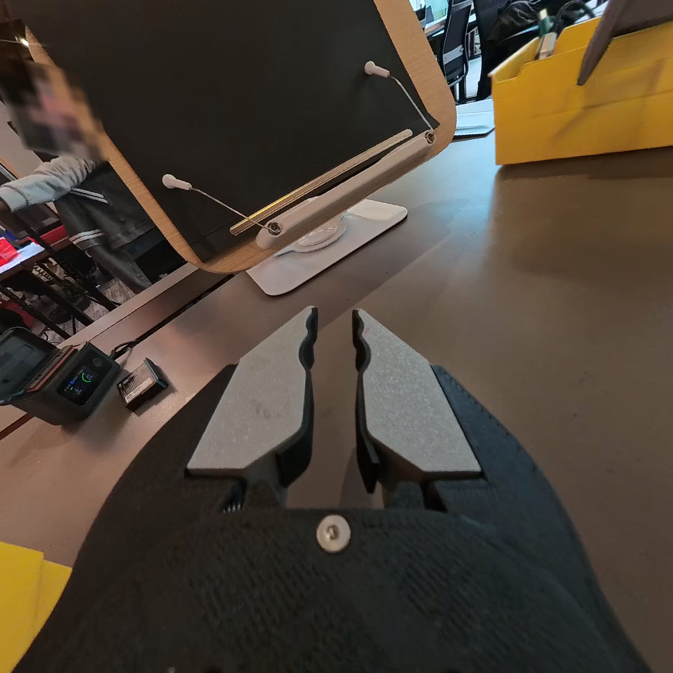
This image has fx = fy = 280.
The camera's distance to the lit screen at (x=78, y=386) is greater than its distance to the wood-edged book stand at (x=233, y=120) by two inches.
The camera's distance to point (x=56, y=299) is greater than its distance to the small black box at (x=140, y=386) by sixty-four inches.
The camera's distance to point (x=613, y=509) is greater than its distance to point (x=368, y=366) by one inch.
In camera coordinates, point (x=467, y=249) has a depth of eleven inches.
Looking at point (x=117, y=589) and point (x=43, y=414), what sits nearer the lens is point (x=117, y=589).
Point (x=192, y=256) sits nine inches from the camera.
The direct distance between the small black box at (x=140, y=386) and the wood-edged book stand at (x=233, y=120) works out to ten inches.
